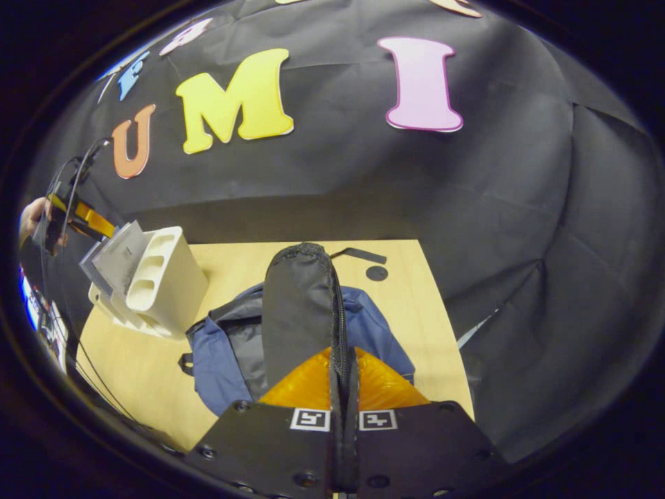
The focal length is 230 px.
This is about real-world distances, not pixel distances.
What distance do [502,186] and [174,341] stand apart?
929 millimetres

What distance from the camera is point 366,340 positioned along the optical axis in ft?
1.168

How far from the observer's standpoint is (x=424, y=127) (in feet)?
1.270

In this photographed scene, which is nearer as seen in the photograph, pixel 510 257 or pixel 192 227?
pixel 510 257

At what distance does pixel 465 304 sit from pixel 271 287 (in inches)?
30.19

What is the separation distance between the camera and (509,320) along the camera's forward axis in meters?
0.597

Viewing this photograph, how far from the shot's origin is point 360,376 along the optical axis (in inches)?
3.84

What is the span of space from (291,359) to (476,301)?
77.5 centimetres

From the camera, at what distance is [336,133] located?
1.493 ft

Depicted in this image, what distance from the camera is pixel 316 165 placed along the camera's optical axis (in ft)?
1.697

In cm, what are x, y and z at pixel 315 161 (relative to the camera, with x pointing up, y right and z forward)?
(24.0, -4.1, 51.2)

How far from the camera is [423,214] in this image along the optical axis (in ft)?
1.902

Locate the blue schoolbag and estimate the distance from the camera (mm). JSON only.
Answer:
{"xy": [215, 360], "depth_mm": 354}

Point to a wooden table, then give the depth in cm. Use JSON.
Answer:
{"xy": [415, 305], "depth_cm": 47.1}

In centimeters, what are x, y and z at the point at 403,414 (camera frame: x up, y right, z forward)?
(-6.6, 2.5, 5.7)

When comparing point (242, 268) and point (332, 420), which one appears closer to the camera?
point (332, 420)

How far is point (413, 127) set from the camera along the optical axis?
39.4 cm

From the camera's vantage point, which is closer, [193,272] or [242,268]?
[193,272]

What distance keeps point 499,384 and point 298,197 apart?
103.0 cm

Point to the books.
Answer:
(114, 256)
